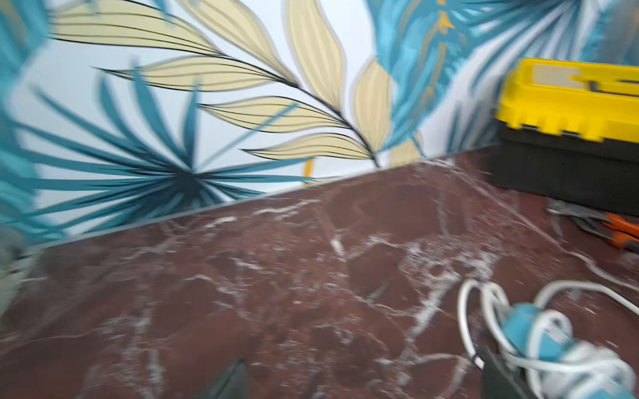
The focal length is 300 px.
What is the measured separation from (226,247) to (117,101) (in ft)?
0.852

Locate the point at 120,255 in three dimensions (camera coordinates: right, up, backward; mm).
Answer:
(-308, -83, -530)

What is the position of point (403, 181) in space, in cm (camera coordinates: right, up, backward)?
(16.7, 3.3, -57.4)

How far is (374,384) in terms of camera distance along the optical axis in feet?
1.069

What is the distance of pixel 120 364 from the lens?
394mm

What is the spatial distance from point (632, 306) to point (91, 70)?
2.558 ft

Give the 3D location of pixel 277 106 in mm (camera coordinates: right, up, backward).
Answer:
(-69, 153, -543)

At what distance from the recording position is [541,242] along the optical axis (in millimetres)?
421

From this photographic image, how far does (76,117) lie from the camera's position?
50.3cm

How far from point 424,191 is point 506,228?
0.152 metres

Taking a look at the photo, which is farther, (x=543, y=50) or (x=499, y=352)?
(x=543, y=50)

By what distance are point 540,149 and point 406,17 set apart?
11.96 inches

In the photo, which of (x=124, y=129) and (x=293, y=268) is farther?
(x=124, y=129)

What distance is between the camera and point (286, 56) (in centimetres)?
50.2

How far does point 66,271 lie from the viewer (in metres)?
0.521

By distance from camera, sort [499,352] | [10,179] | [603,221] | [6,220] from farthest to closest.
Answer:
[6,220], [10,179], [603,221], [499,352]

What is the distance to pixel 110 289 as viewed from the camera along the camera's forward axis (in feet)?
1.580

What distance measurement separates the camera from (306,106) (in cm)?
55.2

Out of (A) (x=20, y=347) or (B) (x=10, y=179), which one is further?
(B) (x=10, y=179)

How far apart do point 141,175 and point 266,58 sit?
0.289 meters

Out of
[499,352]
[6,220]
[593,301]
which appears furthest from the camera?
[6,220]

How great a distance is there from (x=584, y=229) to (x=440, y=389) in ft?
1.115

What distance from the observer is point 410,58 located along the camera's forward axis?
1.760 feet
